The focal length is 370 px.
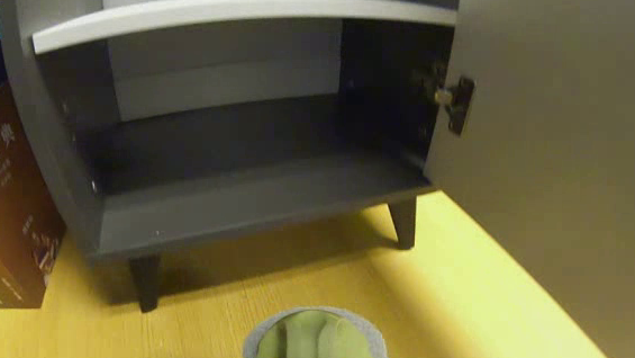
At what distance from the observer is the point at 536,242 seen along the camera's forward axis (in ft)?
0.817

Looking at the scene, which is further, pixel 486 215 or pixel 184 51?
pixel 184 51

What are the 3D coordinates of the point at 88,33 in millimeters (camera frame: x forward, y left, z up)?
(174, 140, 108)

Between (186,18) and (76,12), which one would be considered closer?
(186,18)

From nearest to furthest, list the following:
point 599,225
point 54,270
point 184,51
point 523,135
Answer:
point 599,225 → point 523,135 → point 54,270 → point 184,51

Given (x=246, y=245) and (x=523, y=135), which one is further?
(x=246, y=245)

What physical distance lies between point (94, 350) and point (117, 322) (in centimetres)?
4.7

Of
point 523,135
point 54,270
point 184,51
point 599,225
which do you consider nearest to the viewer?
point 599,225

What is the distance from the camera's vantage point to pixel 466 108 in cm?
29.7

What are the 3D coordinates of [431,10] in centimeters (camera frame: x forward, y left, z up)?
(26.8, -9.7, 16.6)

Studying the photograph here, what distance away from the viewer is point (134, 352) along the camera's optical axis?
0.293 meters

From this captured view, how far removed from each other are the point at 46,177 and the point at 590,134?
38.5 centimetres

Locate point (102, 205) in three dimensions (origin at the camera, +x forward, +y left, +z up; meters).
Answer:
(0.298, 0.204, -0.025)

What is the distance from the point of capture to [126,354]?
290mm

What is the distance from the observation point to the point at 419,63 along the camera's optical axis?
14.43 inches

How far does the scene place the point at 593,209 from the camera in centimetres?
19.9

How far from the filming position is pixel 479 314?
0.360 m

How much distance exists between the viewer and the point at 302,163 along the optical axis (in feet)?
1.255

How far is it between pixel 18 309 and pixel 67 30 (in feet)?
1.289

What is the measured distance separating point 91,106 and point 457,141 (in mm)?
369

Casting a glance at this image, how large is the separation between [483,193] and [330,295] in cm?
20.7

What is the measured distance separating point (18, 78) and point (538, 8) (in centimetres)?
36.4

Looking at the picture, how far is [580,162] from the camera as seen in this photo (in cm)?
20.7
